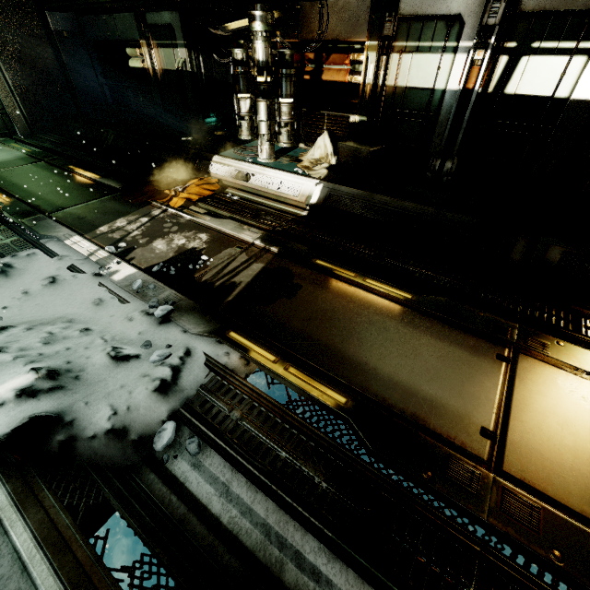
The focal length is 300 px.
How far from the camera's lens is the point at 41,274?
3850 millimetres

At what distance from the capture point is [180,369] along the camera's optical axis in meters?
2.68

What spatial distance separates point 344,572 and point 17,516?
1812 millimetres

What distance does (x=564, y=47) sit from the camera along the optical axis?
4.26 meters

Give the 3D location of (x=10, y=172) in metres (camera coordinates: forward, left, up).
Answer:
(7.01, 6.76, 2.90)

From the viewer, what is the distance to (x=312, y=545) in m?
1.82

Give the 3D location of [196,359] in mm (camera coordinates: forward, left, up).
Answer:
(2830, 942, -624)

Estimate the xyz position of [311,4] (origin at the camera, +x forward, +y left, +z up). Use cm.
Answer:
(575, -31, 567)

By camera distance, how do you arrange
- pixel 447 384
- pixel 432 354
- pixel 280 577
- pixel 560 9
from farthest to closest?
pixel 560 9, pixel 432 354, pixel 447 384, pixel 280 577

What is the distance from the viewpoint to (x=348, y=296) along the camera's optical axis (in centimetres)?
367

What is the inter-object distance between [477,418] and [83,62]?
15.0 meters

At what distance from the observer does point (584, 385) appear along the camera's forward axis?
2727 mm

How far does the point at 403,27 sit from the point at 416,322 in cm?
535

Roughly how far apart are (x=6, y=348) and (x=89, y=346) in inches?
22.9

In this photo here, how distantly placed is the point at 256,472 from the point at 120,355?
1549mm

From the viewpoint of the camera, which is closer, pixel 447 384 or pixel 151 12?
pixel 447 384

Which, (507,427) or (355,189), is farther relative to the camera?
(355,189)

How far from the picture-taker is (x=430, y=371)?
2.83 metres

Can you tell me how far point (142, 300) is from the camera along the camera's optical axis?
3.50 metres

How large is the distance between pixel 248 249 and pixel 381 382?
9.07ft

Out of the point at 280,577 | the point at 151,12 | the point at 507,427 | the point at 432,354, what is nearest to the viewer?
the point at 280,577

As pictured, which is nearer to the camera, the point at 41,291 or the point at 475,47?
the point at 41,291

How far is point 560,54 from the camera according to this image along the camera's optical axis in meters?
4.32
